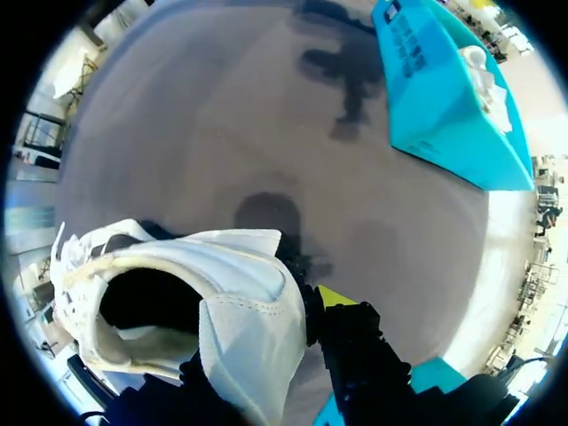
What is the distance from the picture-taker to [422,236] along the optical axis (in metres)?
0.221

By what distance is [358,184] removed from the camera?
20.3 centimetres

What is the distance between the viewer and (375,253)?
0.211 meters

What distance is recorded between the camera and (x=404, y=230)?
0.215 metres

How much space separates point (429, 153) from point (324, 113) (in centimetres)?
14.6

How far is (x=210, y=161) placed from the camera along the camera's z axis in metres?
0.180

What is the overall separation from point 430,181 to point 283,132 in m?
0.216

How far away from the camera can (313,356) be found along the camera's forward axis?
0.697ft

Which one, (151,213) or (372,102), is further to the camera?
(372,102)

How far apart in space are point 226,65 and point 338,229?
25.7cm

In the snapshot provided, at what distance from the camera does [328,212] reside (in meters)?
0.200

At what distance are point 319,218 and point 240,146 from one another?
115 millimetres

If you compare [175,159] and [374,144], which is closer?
[175,159]

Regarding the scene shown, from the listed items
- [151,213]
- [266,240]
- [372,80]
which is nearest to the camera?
[266,240]

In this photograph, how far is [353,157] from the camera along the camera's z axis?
7.87 inches

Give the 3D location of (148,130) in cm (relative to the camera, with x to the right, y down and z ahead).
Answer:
(-19.0, -11.2, 16.4)

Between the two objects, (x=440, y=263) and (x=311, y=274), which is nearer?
(x=311, y=274)

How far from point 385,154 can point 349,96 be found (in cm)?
8.9

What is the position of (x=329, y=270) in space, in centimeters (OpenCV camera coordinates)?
(3.8, 5.9, 20.5)

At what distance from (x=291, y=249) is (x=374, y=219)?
10.3cm

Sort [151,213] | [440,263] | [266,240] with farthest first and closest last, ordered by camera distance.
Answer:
[440,263], [151,213], [266,240]

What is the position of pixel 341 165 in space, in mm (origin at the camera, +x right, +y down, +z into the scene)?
(50, -59, 199)

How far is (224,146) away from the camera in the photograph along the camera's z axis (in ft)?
0.594
